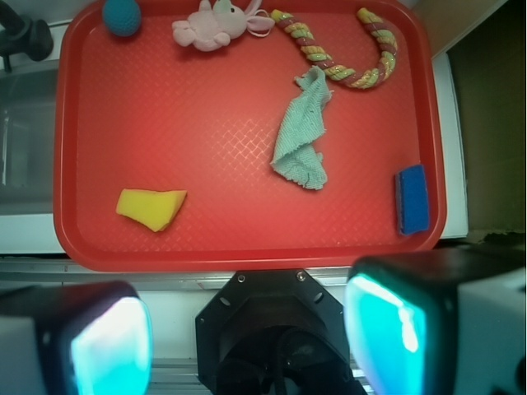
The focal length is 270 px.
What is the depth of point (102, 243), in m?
0.273
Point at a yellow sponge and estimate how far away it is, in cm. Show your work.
Position in the image: (151, 207)
Opposite edges: (116, 209), (178, 211)
Apparent size = √((178 − 116)² + (211 − 209)²) = 62 px
Physical size ≈ 5.9 cm
Depth = focal length × physical size ÷ apparent size = 270 × 5.9 ÷ 62 = 25.7 cm
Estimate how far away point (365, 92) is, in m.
0.282
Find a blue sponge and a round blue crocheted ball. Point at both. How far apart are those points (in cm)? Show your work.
Blue sponge: pixel (412, 199), depth ≈ 26.4 cm
Round blue crocheted ball: pixel (122, 15), depth ≈ 25.8 cm
Difference across the image ≈ 34.5 cm
Depth difference = 26.4 − 25.8 = 0.6 cm
Distance = √(difference across the image² + depth difference²) = √(34.5² + 0.6²) = 34.5 cm
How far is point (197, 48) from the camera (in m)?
0.283
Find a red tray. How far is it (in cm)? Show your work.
Position in the image: (206, 246)
Opposite edges: (56, 136), (440, 136)
Apparent size = 440 − 56 = 384 px
Physical size ≈ 39.0 cm
Depth = focal length × physical size ÷ apparent size = 270 × 39.0 ÷ 384 = 27.4 cm
